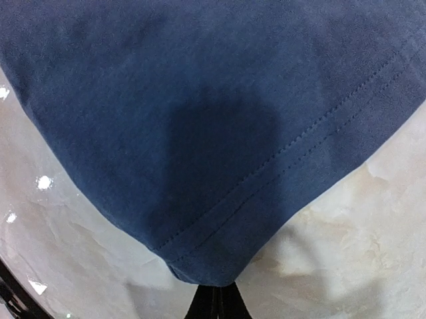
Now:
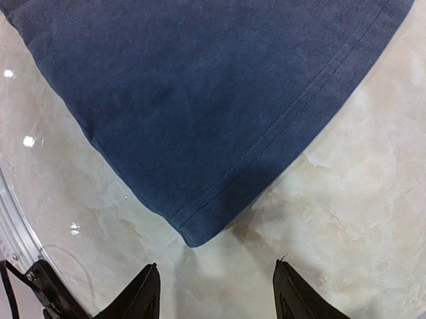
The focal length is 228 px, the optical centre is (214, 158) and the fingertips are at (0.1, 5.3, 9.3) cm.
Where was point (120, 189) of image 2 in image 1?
[69, 183]
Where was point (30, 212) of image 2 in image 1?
out of view
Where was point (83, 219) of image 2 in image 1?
[28, 216]
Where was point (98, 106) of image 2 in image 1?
[34, 49]
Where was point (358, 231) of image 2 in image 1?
[394, 258]
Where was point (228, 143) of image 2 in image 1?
[256, 129]
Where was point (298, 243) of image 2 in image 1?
[326, 273]
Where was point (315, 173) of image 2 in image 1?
[371, 187]
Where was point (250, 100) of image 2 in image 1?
[304, 60]
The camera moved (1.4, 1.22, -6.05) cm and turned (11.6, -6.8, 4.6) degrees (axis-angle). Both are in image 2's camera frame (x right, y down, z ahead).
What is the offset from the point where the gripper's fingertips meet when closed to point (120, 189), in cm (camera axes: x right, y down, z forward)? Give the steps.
Same point in image 1: (69, 183)
Lens distortion: significant, but it mostly cancels in the depth
Without the rotation = (69, 183) rotated by (-11.6, 6.8, -4.6) degrees = (103, 239)
Parallax in y = 239 - 189 = 50 px
Pixels from centre = 239 - 158 = 81 px
Depth = (focal length * move down - pixels from centre * move ahead) / parallax = (228 * 1.22 - 81 * (-6.05)) / 50 = (278.16 - (-490.05)) / 50 = 768.21 / 50 = 15.4 cm
Right of the camera ≈ -6.8 cm
Down from the camera ≈ 2.2 cm
From the fingertips = (right, down, depth) - fingertips = (-6.8, 2.2, 15.4) - (0.1, 5.3, 9.3) = (-6.9, -3.1, 6.1) cm
Between the fingers? no
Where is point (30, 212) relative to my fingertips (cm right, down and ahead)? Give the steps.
Same point in image 1: out of view, so can't triangulate
Estimated depth ≈ 18.0 cm
Right of the camera ≈ -19.2 cm
Down from the camera ≈ 5.6 cm
From the fingertips = (right, down, depth) - fingertips = (-19.2, 5.6, 18.0) - (0.1, 5.3, 9.3) = (-19.3, 0.3, 8.7) cm
Between the fingers? no
